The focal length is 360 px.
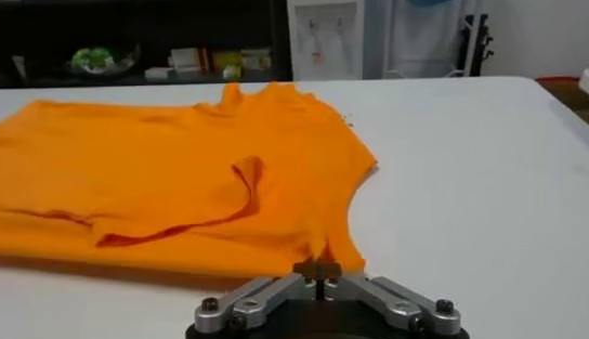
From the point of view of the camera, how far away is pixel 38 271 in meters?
0.27

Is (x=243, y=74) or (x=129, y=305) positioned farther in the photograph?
(x=243, y=74)

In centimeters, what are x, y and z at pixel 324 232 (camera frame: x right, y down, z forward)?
(2.3, 4.9, 27.4)

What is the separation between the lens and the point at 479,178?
0.33 metres

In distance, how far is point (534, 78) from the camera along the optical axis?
1765mm

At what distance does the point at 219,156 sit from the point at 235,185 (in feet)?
0.24

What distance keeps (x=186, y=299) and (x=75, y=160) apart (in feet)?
0.90

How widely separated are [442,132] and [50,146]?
0.48 metres

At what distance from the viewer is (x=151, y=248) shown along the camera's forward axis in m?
0.27

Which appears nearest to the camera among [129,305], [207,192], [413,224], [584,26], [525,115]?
[129,305]

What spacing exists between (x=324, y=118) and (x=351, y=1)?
1089 millimetres

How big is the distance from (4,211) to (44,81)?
76.93 inches

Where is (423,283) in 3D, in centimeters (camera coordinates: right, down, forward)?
(8.8, 7.7, 23.7)

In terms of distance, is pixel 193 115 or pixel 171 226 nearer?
pixel 171 226

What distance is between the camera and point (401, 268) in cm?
25.0

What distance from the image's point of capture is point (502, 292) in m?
0.23

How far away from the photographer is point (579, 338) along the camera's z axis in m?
0.20

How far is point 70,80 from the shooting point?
6.155ft

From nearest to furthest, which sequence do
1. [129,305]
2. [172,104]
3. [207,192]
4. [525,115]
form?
[129,305]
[207,192]
[525,115]
[172,104]

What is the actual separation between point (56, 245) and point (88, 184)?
101 mm

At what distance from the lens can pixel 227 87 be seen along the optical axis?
544 mm

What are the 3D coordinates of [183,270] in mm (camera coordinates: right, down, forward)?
(-79, 72, 251)

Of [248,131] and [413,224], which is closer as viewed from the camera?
[413,224]
